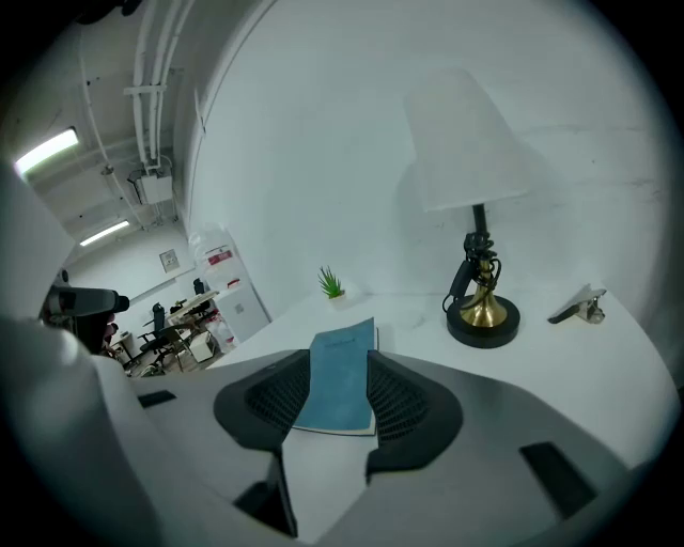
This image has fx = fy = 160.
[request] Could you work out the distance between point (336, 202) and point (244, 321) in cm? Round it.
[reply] Estimated: 109 cm.
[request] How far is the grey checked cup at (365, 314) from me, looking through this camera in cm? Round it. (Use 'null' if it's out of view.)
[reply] null
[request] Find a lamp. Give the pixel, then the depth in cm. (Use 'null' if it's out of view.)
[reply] (483, 311), 21 cm
